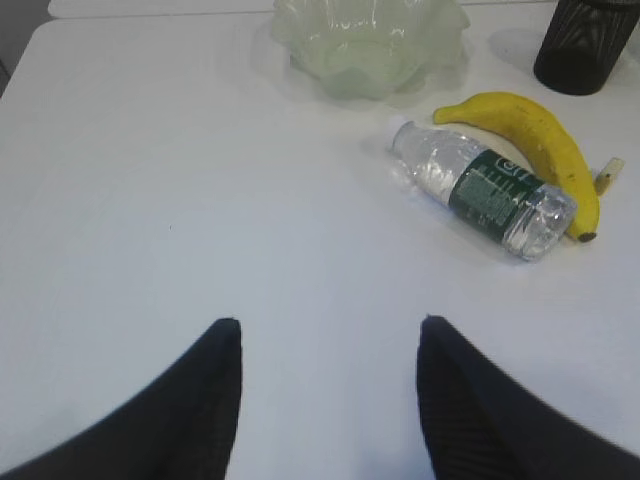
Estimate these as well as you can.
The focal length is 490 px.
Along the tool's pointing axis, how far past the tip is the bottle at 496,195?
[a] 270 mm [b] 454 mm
[a] 270 mm
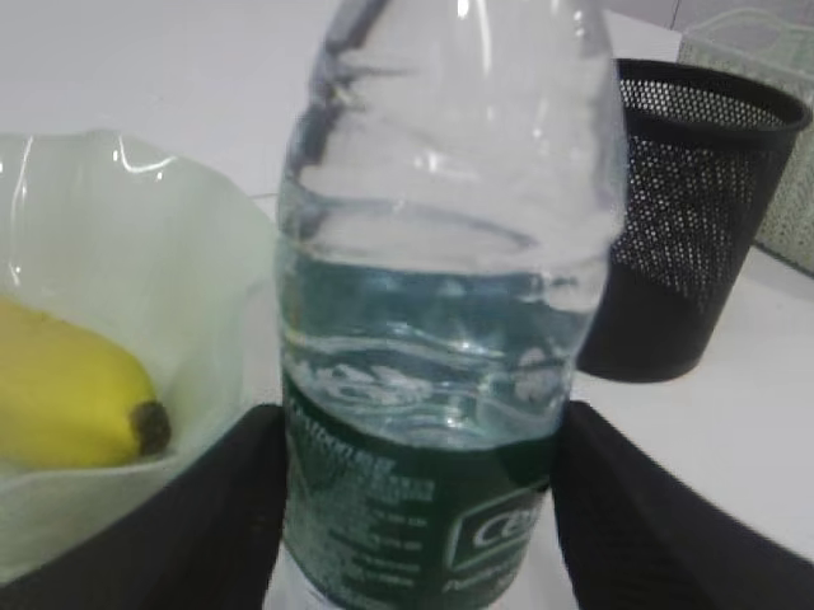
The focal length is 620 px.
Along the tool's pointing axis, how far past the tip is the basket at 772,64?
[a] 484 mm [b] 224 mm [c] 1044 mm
[b] 224 mm
